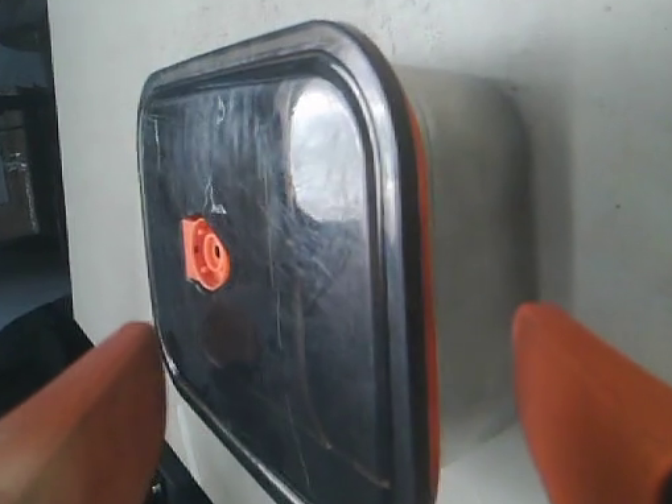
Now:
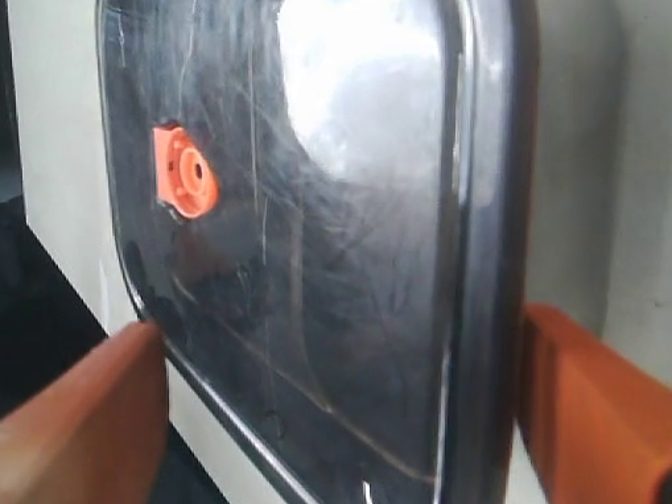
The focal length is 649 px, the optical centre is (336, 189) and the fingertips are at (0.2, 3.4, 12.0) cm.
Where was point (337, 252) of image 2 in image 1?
[311, 301]
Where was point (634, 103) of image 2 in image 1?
[538, 184]
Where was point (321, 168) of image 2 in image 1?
[298, 240]
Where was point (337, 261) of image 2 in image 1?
[312, 309]
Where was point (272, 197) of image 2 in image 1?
[268, 266]
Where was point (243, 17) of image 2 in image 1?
[242, 135]
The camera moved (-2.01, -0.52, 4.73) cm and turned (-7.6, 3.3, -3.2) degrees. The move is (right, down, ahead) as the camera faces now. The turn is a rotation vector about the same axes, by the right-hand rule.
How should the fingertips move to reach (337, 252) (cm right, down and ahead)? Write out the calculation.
In image 1: (311, 301)
Lens distortion: small
With the camera's turn undone = (311, 301) rotated by (7.6, -3.3, 3.2) degrees = (270, 212)
Parallax in x = 270 - 337 = -67 px
Pixels from centre = 270 - 336 = -66 px
Depth = (focal length · move right - pixels from centre · move ahead) / parallax = (649 · (-2.01) - (-66) · 4.73) / (-67) = (-1304.49 - (-312.18)) / (-67) = -992.31 / (-67) = 14.8 cm
Right of the camera = (x - centre x) · depth / focal length = (337 - 336) · 14.8 / 649 = 0.0 cm
Down from the camera = (y - centre y) · depth / focal length = (252 - 189) · 14.8 / 649 = 1.4 cm
Offset = (right, down, depth) - fingertips = (0.0, 1.4, 14.8) - (0.2, 3.4, 12.0) = (-0.2, -2.0, 2.8) cm
If I closed now, would that point be between the fingertips? no
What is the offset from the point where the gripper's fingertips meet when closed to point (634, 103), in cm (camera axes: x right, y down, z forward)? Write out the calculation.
In image 1: (538, 184)
Lens distortion: small
With the camera's turn undone = (538, 184) rotated by (7.6, -3.3, 3.2) degrees = (502, 108)
Parallax in x = 502 - 634 = -132 px
Pixels from centre = 502 - 336 = 166 px
Depth = (focal length · move right - pixels from centre · move ahead) / parallax = (649 · (-2.01) - 166 · 4.73) / (-132) = (-1304.49 - 785.18) / (-132) = -2089.67 / (-132) = 15.8 cm
Right of the camera = (x - centre x) · depth / focal length = (634 - 336) · 15.8 / 649 = 7.3 cm
Down from the camera = (y - centre y) · depth / focal length = (103 - 189) · 15.8 / 649 = -2.1 cm
Offset = (right, down, depth) - fingertips = (7.3, -2.1, 15.8) - (0.2, 3.4, 12.0) = (7.1, -5.5, 3.8) cm
If I closed now, would that point be between the fingertips? no
